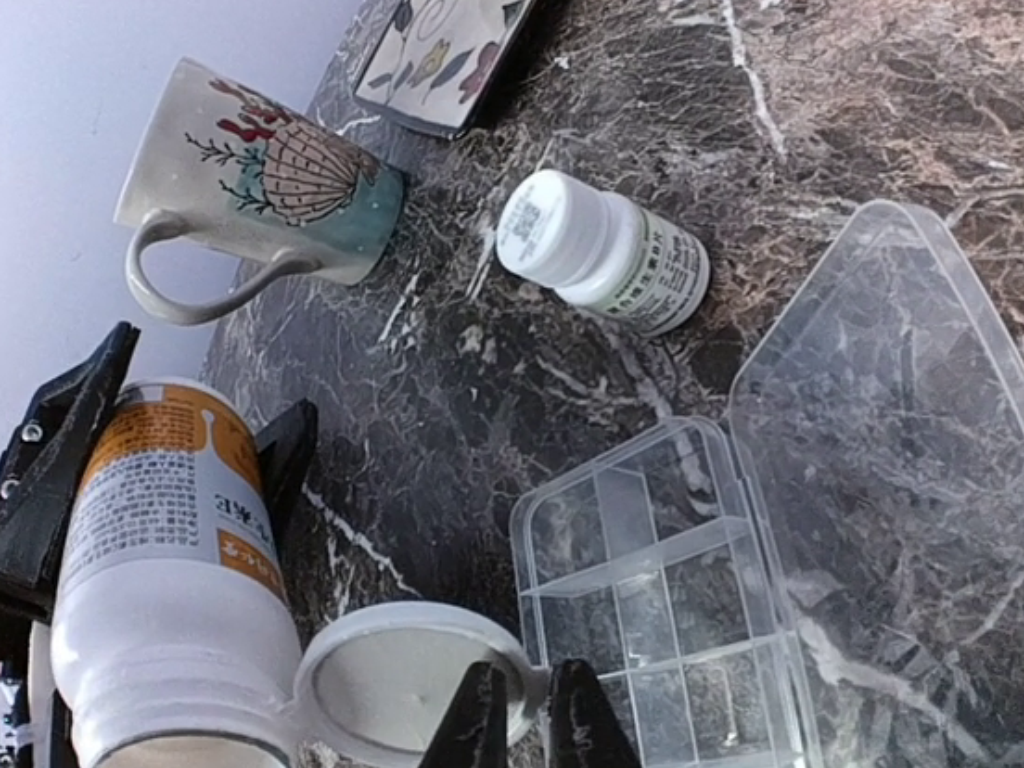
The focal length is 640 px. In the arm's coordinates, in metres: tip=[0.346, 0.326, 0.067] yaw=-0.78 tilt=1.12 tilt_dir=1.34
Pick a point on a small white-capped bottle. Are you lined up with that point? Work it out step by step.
Small white-capped bottle: at (624, 264)
Spot straight below the gripper: (543, 684)
Gap right in the picture: about 0.006 m
Gap up in the picture: about 0.088 m
Picture right, in the arm's axes = (cos(yaw), sin(yaw)) = (cos(-0.78), sin(-0.78)) = (0.711, -0.703)
Picture up, in the arm's axes = (-sin(yaw), cos(yaw)) = (0.703, 0.711)
Move = gap right * picture right + gap up * picture up = 0.006 * (0.711, -0.703) + 0.088 * (0.703, 0.711) = (0.066, 0.058) m
Target = tip + move = (0.346, 0.326) + (0.066, 0.058) = (0.412, 0.384) m
Length of the move = sqrt(0.066^2 + 0.058^2) = 0.088 m
Lined up (within 0.02 m)? 0.088 >= 0.02, so no
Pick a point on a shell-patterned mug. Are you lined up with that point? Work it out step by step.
Shell-patterned mug: at (236, 175)
Spot straight below the gripper: (543, 684)
Gap right in the picture: about -0.162 m
Gap up in the picture: about 0.200 m
Picture right, in the arm's axes = (cos(yaw), sin(yaw)) = (cos(-0.78), sin(-0.78)) = (0.711, -0.703)
Picture up, in the arm's axes = (-sin(yaw), cos(yaw)) = (0.703, 0.711)
Move = gap right * picture right + gap up * picture up = -0.162 * (0.711, -0.703) + 0.200 * (0.703, 0.711) = (0.025, 0.256) m
Target = tip + move = (0.346, 0.326) + (0.025, 0.256) = (0.371, 0.582) m
Length of the move = sqrt(0.025^2 + 0.256^2) = 0.257 m
Lined up (within 0.02 m)? 0.257 >= 0.02, so no
